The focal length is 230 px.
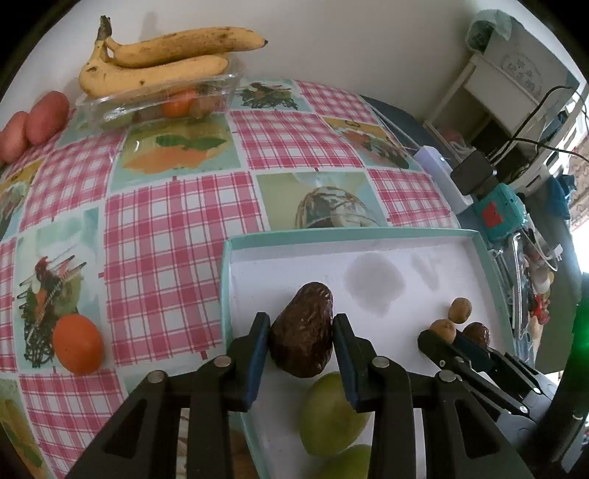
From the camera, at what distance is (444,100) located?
0.369 meters

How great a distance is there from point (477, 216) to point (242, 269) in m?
0.398

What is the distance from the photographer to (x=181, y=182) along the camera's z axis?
150 millimetres

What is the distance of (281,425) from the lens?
0.108 meters

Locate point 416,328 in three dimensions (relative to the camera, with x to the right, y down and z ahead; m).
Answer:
(0.099, 0.057, 0.165)

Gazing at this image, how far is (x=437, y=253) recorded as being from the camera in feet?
0.695

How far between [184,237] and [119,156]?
0.391 feet

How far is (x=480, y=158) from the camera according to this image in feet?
0.688

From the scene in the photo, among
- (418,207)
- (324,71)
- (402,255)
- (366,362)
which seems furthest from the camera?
(324,71)

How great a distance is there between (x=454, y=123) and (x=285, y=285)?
634mm

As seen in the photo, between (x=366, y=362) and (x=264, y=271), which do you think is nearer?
(x=366, y=362)

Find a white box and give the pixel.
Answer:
(523,70)

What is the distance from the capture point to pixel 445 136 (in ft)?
1.359

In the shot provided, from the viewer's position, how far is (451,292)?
19.7 cm

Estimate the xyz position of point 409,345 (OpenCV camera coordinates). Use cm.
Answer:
(8.9, 6.9, 15.6)

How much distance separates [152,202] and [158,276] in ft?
0.189

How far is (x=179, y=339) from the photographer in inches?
4.51

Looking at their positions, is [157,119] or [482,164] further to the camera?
[482,164]
